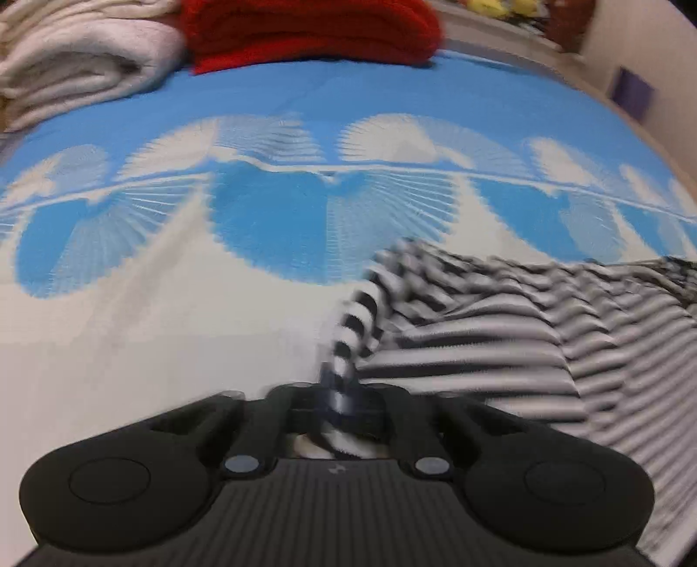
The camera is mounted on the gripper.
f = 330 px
- real distance the bed at 131,327 to the spot at pixel 158,194: 6 inches
- the bed at 131,327 z distance from camera: 8 inches
- sensor-to-spot at pixel 75,390 distance: 7 inches
